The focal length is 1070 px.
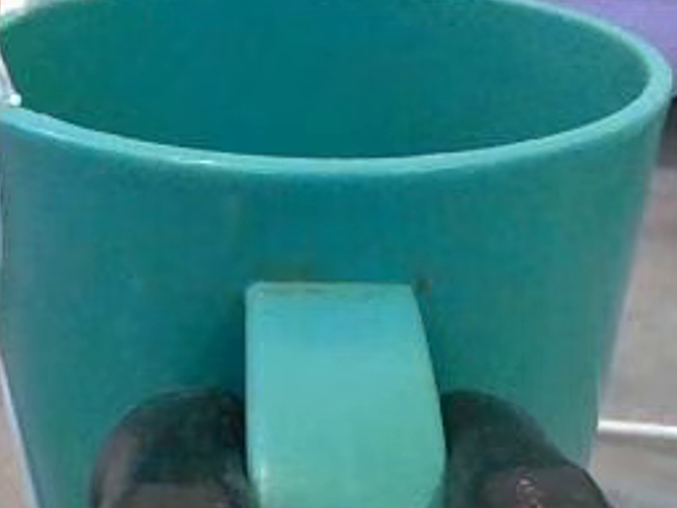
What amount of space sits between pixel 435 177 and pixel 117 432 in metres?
0.035

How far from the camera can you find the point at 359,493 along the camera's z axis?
73 millimetres

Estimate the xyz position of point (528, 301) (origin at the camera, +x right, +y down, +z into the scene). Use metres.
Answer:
(0.018, 0.005, 0.104)

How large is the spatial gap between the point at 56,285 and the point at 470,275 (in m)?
0.040

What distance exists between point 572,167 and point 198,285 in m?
0.036

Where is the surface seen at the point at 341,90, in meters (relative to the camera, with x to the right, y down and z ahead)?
(0.000, -0.025, 0.170)

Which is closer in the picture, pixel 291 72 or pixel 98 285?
pixel 98 285

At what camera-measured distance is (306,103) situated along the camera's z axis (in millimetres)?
171

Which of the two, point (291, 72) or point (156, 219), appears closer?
point (156, 219)

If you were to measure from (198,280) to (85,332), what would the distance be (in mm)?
16

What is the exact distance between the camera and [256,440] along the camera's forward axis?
76 millimetres

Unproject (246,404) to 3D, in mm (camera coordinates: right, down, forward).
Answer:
(-7, 11, 80)

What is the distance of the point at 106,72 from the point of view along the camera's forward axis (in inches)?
6.06

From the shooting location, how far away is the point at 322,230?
0.093 metres

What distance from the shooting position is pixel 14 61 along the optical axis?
13.8 cm

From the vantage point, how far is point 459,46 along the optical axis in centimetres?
16.3

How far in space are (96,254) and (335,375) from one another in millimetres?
30

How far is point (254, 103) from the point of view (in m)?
0.169

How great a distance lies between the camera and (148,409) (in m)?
0.089

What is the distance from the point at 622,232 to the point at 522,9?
0.049 m
